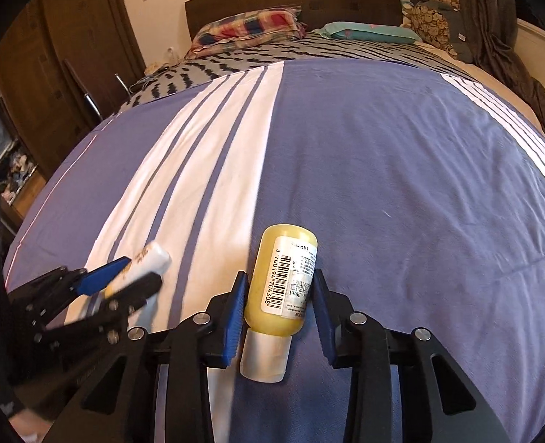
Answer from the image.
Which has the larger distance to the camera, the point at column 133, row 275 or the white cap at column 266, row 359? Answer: the point at column 133, row 275
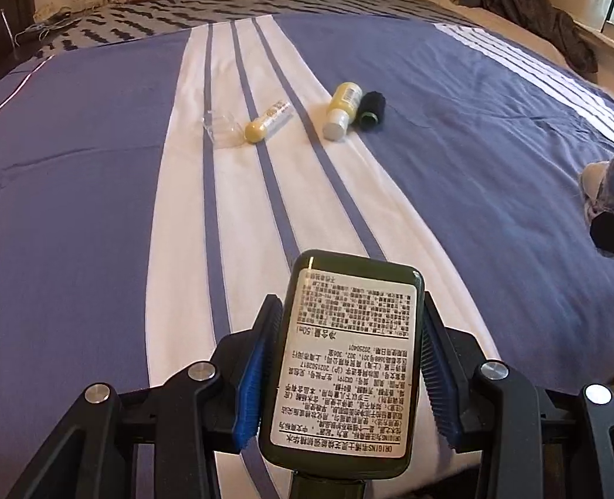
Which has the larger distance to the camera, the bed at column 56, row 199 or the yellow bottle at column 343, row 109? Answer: the yellow bottle
